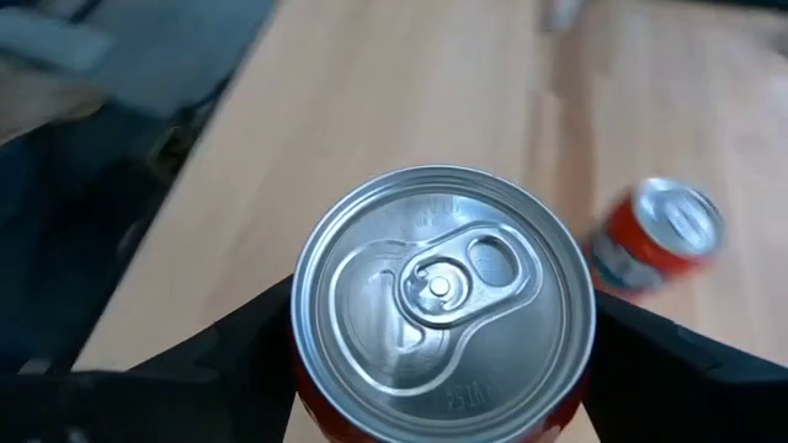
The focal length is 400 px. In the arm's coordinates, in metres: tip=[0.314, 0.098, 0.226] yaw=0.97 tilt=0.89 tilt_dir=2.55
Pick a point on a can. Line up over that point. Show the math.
Can: pixel (441, 309)
Going straight down, the gripper lands at: (439, 289)
Gap right in the picture ≈ -0.003 m
Gap up in the picture ≈ -0.018 m
Picture right, in the arm's axes = (cos(yaw), sin(yaw)) = (cos(0.97), sin(0.97)) = (0.565, 0.825)
Picture up, in the arm's axes = (-sin(yaw), cos(yaw)) = (-0.825, 0.565)
Move = gap right · picture right + gap up · picture up = -0.003 · (0.565, 0.825) + (-0.018) · (-0.825, 0.565) = (0.013, -0.013) m
Target = tip + move = (0.314, 0.098) + (0.013, -0.013) = (0.327, 0.085) m
Distance to move = √(0.013² + (-0.013)²) = 0.018 m
Lined up before moving (within 0.02 m)? 0.018 < 0.02, so yes
